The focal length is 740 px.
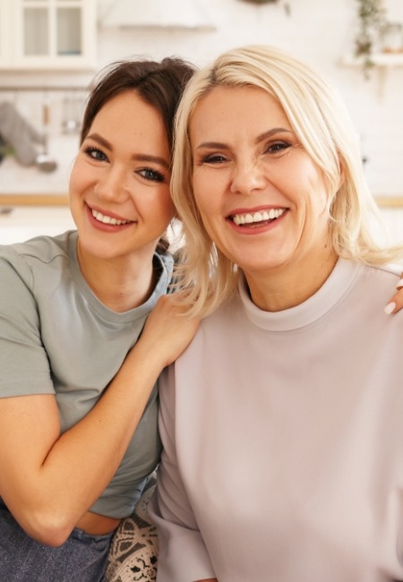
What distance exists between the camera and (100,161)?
148 centimetres

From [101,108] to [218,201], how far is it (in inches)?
14.4

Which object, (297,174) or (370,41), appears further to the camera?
(370,41)

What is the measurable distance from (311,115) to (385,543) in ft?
2.35

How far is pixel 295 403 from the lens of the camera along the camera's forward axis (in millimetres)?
1307

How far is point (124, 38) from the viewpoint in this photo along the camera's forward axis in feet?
15.3

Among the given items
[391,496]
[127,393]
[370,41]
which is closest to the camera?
[391,496]

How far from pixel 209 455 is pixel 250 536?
0.54 ft

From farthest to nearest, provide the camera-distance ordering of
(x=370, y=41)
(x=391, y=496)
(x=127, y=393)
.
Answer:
(x=370, y=41) → (x=127, y=393) → (x=391, y=496)

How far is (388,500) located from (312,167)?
0.57 m

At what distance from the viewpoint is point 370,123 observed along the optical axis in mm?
4625

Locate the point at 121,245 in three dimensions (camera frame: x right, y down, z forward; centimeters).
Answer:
(-16, -9, 146)

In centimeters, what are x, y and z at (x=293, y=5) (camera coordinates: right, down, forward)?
(56, -175, 455)

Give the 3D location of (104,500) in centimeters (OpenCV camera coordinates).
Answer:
(-20, 42, 150)

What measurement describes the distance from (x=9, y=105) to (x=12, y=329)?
365cm

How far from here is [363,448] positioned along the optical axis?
1214 mm

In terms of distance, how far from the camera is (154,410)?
152 centimetres

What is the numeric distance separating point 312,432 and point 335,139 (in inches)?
20.3

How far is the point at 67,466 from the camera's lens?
1.29m

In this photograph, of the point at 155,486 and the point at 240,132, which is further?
the point at 155,486

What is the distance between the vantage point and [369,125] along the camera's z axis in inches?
182

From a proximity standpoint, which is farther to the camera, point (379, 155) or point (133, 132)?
point (379, 155)

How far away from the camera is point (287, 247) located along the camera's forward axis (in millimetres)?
1289
